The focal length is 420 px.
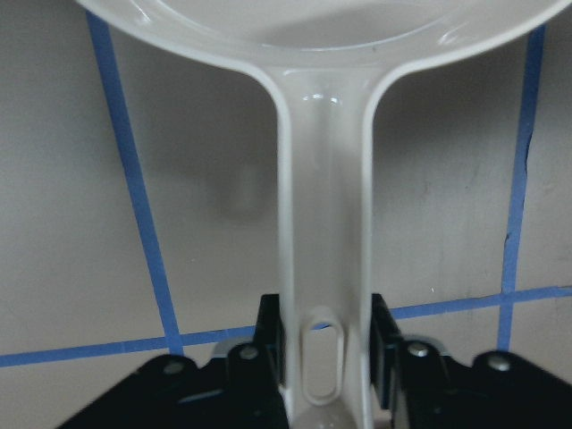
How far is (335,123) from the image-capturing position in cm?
15.3

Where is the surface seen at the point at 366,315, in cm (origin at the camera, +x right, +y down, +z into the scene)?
(2.5, 3.5, 14.3)

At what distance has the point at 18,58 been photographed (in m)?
0.22

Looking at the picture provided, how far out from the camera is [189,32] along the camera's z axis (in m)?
0.17

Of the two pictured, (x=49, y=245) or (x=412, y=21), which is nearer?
(x=412, y=21)

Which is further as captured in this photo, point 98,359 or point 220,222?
point 98,359

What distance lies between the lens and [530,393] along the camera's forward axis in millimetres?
91

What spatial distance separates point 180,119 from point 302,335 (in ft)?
0.47

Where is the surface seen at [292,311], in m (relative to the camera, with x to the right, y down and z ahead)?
(0.000, 0.034, 0.145)

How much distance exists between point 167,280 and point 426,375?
0.21m

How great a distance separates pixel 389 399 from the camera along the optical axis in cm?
12.1

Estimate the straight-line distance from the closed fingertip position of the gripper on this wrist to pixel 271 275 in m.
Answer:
0.12

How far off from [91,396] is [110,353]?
0.04m

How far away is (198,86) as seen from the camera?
0.749ft

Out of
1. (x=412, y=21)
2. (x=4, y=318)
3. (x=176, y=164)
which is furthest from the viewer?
(x=4, y=318)

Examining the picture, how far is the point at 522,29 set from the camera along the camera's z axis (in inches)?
5.86

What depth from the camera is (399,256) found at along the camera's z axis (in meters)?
0.28

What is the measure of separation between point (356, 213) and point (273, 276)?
0.14 m

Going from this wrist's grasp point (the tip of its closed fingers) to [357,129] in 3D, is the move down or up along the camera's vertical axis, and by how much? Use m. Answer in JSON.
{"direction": "up", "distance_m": 0.068}

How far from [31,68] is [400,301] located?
0.863 feet

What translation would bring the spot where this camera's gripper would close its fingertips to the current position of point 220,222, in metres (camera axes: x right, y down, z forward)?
(-0.057, -0.033, 0.099)

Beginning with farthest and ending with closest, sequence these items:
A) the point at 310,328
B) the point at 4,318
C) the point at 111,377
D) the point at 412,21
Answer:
the point at 111,377, the point at 4,318, the point at 412,21, the point at 310,328

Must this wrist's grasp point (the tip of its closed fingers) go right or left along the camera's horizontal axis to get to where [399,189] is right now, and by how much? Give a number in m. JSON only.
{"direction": "right", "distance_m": 0.055}

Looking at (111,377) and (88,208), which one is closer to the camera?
(88,208)

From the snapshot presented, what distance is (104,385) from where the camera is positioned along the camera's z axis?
293mm

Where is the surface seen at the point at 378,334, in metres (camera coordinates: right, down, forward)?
(0.026, 0.037, 0.127)

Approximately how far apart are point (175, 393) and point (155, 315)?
19.2 cm
